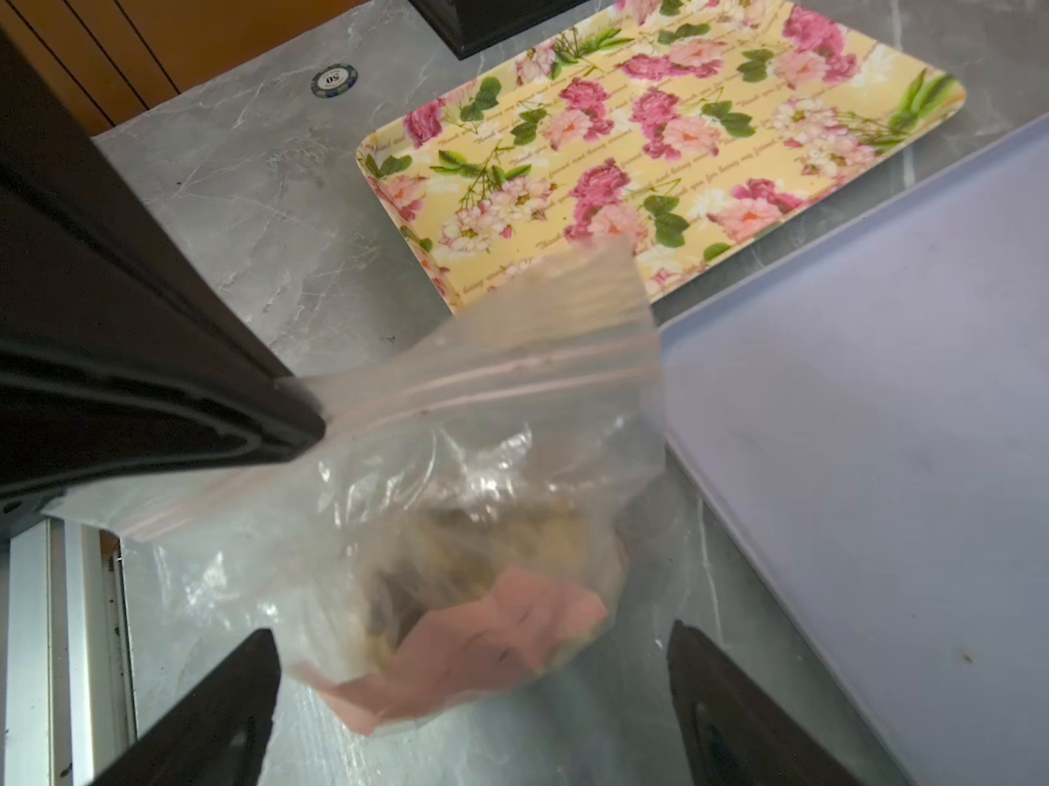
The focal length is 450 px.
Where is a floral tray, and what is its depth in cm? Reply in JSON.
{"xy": [679, 122], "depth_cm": 28.0}
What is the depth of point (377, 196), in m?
0.305
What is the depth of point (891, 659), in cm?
15.3
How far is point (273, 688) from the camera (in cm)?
9.4
